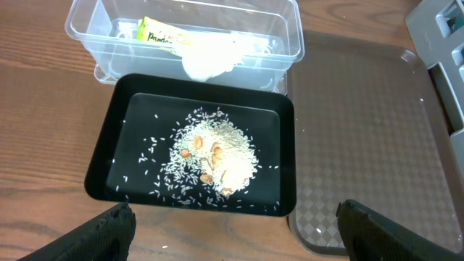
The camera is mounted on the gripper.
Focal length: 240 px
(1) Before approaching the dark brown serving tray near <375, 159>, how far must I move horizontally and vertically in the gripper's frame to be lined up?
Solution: 23.9 centimetres right, 14.5 centimetres down.
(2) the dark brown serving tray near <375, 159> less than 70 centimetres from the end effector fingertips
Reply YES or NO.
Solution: YES.
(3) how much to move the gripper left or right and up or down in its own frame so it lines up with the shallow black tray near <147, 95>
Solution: 14.1 centimetres left, 4.4 centimetres down.
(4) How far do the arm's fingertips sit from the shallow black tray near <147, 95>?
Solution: 33.3 centimetres.
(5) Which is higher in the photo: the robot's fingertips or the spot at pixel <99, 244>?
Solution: The robot's fingertips.
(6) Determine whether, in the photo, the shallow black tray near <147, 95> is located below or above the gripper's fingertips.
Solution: Above.
